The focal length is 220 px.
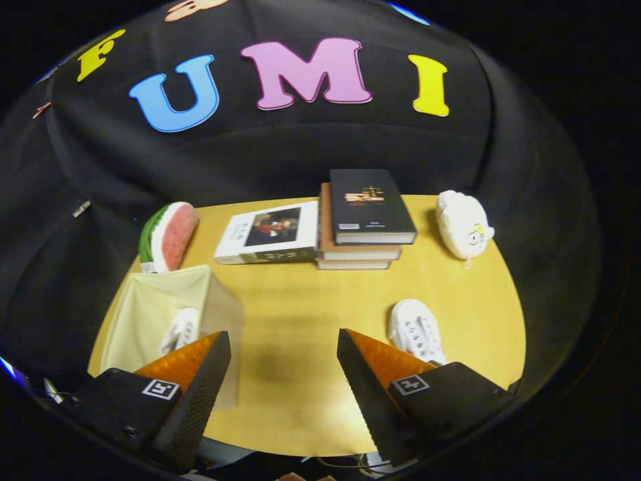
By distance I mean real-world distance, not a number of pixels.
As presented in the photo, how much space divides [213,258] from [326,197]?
0.368 m

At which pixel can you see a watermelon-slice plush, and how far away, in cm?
[170, 236], 50.1 cm

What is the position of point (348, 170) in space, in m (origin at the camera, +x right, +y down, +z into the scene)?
(0.088, -0.237, 0.622)

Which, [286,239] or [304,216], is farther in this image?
[304,216]

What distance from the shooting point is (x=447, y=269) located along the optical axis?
1.560ft

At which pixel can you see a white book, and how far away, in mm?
[268, 234], 521 mm

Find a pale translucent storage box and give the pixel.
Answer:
(154, 314)

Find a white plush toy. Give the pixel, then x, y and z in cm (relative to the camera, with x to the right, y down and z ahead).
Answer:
(462, 224), at (34.9, -4.8, 45.1)

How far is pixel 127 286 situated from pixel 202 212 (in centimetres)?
49.0

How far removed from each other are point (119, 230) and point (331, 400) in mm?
1197

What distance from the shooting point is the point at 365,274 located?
48.8 cm

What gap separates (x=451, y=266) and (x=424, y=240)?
0.109m

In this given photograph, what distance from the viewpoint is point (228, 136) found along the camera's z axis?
1.973 feet

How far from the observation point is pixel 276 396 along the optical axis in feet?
0.978

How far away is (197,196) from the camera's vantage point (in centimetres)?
76.6

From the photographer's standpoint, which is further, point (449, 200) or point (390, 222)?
point (449, 200)

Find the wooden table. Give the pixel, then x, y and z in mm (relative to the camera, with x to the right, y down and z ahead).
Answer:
[285, 300], at (-73, 149, 451)

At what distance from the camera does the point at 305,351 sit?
14.44 inches

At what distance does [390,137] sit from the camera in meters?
0.652

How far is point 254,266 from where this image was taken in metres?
0.524

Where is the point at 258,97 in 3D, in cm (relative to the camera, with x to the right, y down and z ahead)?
(-16.2, -50.1, 50.6)

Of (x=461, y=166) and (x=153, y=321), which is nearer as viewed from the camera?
(x=153, y=321)
